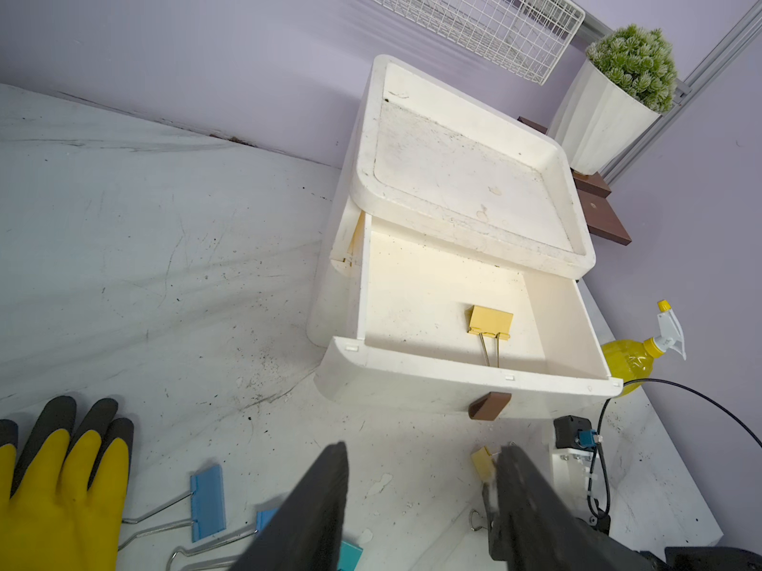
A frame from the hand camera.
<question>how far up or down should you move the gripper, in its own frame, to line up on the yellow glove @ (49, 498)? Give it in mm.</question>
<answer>Down 163 mm</answer>
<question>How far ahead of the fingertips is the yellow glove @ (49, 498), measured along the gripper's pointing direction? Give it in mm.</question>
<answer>Around 86 mm</answer>
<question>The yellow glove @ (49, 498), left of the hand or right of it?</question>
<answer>Left</answer>
